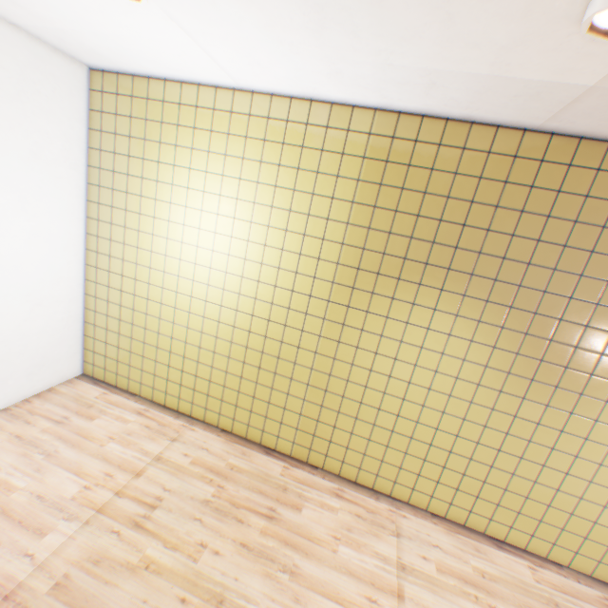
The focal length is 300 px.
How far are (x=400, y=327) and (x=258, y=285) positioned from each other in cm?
180

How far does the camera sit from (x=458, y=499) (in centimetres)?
375

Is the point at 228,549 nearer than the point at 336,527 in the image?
Yes

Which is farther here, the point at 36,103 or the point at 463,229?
the point at 36,103

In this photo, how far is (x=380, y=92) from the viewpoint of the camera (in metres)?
2.75

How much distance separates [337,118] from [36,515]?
16.2 ft

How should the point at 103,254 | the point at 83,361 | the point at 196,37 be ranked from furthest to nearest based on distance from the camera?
the point at 83,361, the point at 103,254, the point at 196,37

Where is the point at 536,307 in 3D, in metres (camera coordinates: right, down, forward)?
(2.37, 0.03, 3.10)

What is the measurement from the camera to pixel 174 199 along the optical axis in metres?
3.94

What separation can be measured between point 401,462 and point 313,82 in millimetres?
4354

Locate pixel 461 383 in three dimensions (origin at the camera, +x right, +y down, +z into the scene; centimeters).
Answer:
(178, 90, 345)

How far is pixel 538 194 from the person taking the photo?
9.52 ft

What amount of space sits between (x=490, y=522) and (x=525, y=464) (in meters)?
0.92

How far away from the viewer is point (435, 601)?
291 cm

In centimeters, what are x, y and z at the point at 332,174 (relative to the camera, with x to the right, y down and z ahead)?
(32, -143, 336)

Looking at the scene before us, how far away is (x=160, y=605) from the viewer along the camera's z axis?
8.06ft

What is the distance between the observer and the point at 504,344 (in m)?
3.25

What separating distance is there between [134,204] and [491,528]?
6156 millimetres

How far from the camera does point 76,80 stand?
3.75m

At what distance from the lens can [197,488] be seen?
350cm

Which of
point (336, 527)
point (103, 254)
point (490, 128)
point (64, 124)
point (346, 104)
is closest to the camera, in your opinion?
point (490, 128)

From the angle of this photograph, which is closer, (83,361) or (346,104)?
(346,104)

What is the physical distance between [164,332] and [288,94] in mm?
3440
